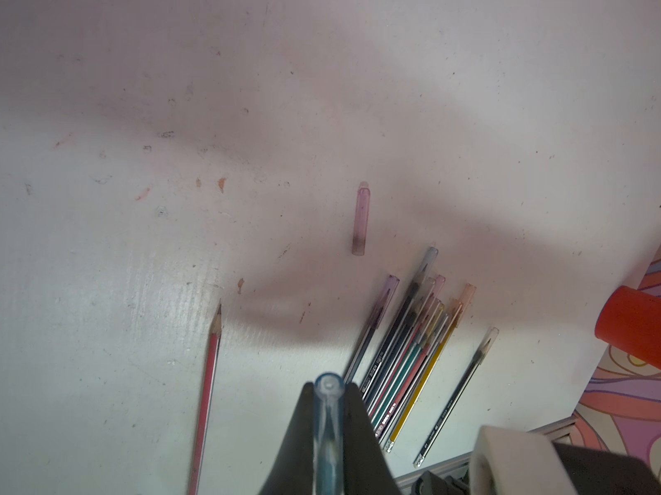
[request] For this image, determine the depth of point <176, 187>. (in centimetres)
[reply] about 15.1 cm
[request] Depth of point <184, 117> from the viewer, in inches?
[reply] about 5.6 in
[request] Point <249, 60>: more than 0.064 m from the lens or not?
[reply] yes
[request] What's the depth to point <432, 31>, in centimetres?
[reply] about 19.2 cm
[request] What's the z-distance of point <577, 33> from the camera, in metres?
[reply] about 0.259 m
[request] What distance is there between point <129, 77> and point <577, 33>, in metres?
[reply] about 0.368 m
